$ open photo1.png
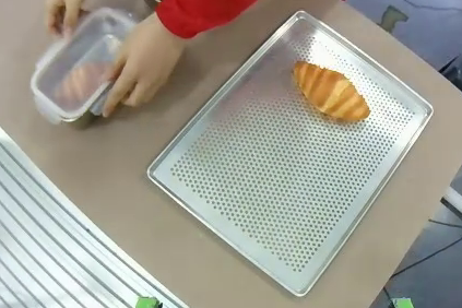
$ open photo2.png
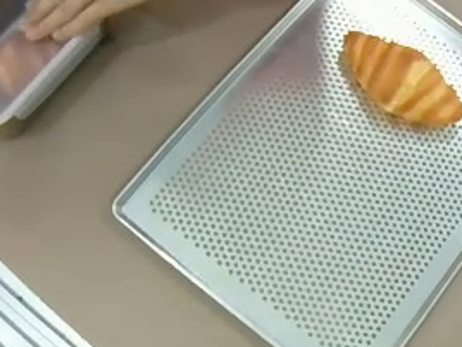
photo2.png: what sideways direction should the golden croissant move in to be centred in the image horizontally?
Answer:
left
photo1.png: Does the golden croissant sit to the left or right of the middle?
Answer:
right
